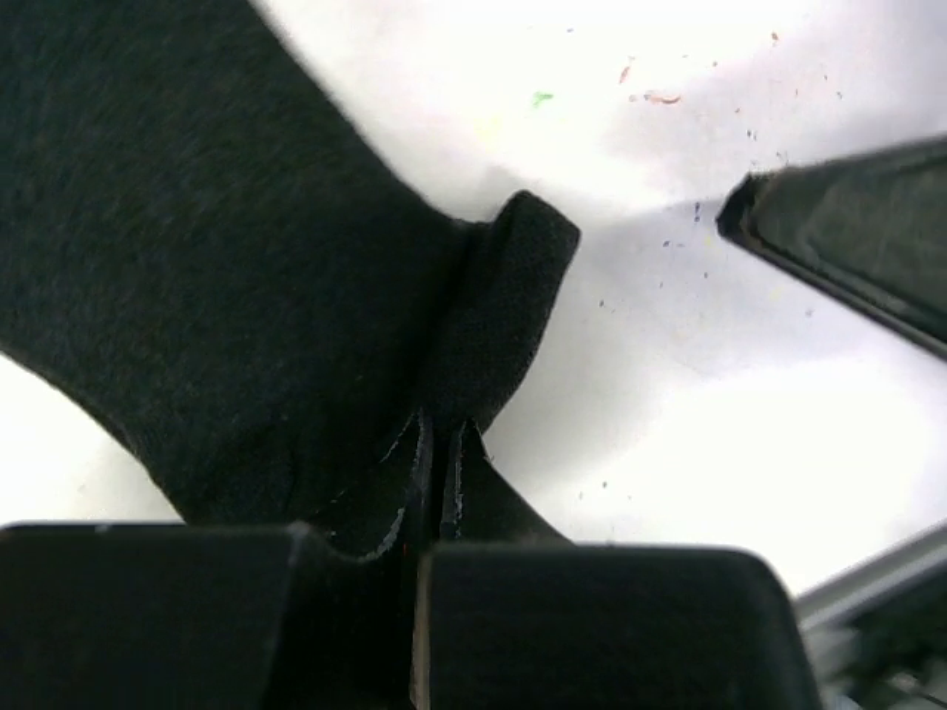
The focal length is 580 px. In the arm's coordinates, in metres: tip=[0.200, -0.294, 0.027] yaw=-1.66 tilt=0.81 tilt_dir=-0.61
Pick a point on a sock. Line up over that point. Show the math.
Sock: pixel (193, 265)
Where the gripper would land: (424, 411)
Gap right in the picture ≈ -0.056 m
Gap up in the picture ≈ 0.041 m
Picture right, in the arm's axes = (cos(yaw), sin(yaw)) = (cos(-1.66), sin(-1.66)) = (-0.089, -0.996)
Picture up, in the arm's axes = (-sin(yaw), cos(yaw)) = (0.996, -0.089)
Move = gap right * picture right + gap up * picture up = -0.056 * (-0.089, -0.996) + 0.041 * (0.996, -0.089) = (0.046, 0.052) m
Goal = tip + move = (0.200, -0.294) + (0.046, 0.052) = (0.246, -0.242) m
Distance to move = sqrt(0.046^2 + 0.052^2) = 0.069 m
Lined up before the move (within 0.02 m)? 0.069 >= 0.02, so no
